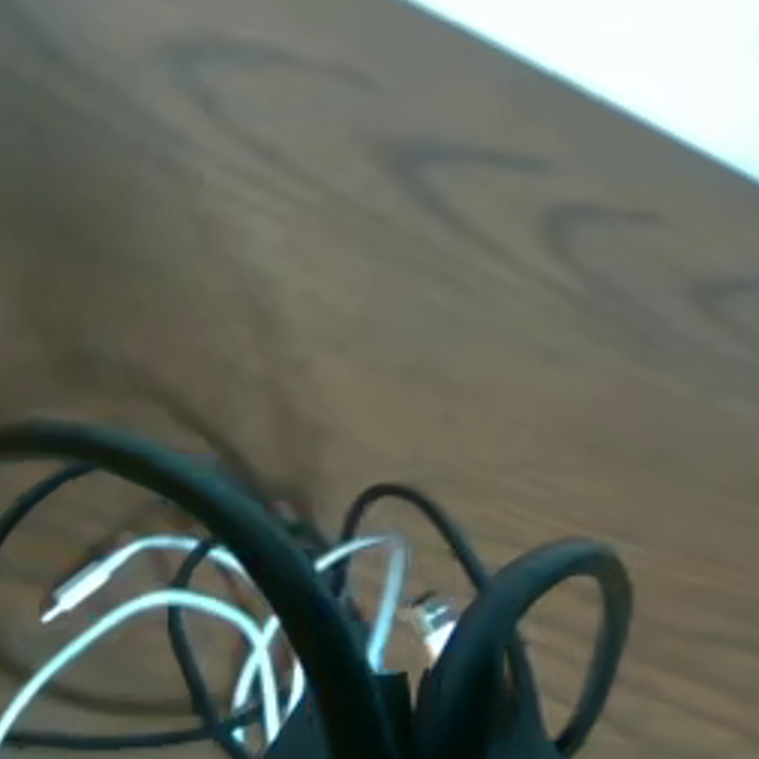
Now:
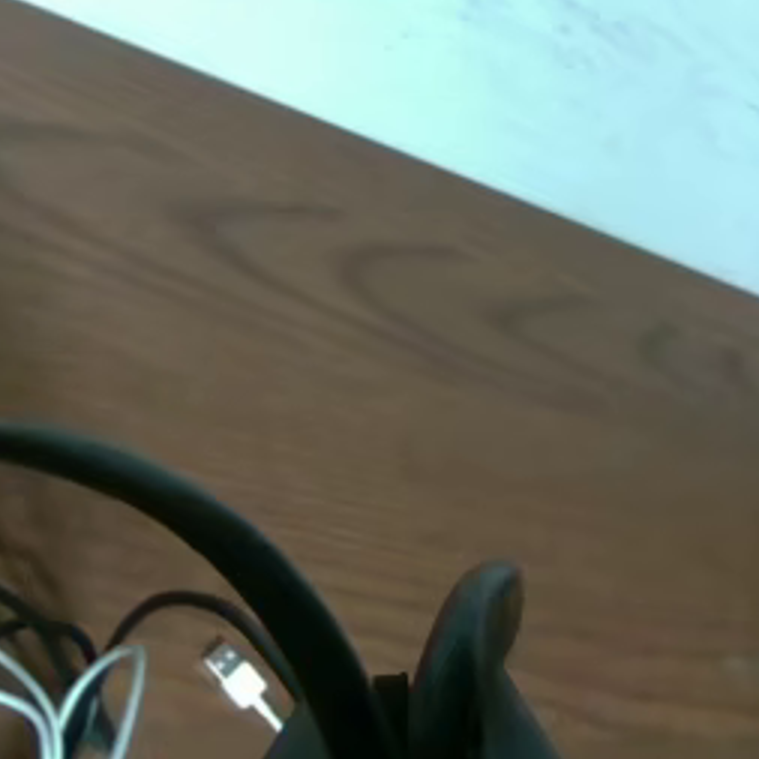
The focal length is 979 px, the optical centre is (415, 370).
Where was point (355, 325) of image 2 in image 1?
[554, 290]
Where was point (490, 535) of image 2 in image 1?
[675, 532]
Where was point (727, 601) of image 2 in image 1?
out of view
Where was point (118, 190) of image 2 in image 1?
[324, 122]
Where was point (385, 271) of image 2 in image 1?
[589, 234]
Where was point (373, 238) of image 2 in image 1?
[579, 197]
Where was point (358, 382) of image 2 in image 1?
[552, 352]
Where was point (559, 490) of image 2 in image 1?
[750, 491]
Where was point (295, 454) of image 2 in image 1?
[482, 423]
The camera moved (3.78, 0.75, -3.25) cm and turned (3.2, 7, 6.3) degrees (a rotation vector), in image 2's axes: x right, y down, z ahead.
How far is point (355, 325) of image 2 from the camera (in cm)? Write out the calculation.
Same point in image 1: (554, 290)
Lens distortion: small
Without the rotation = (554, 290) rotated by (-3.2, -7, -6.3) degrees = (427, 337)
Shift in x = 427 - 355 = 72 px
Pixels from centre = 427 - 415 = 12 px
Depth = (focal length · move right - pixels from centre · move ahead) / shift = (979 · 3.78 - 12 · (-3.25)) / 72 = (3700.62 - (-39)) / 72 = 3739.62 / 72 = 51.9 cm
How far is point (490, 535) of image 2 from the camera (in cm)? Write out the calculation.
Same point in image 1: (675, 532)
Lens distortion: small
Without the rotation = (675, 532) rotated by (-3.2, -7, -6.3) degrees = (571, 561)
Shift in x = 571 - 490 = 81 px
Pixels from centre = 571 - 415 = 156 px
Depth = (focal length · move right - pixels from centre · move ahead) / shift = (979 · 3.78 - 156 · (-3.25)) / 81 = (3700.62 - (-507)) / 81 = 4207.62 / 81 = 51.9 cm
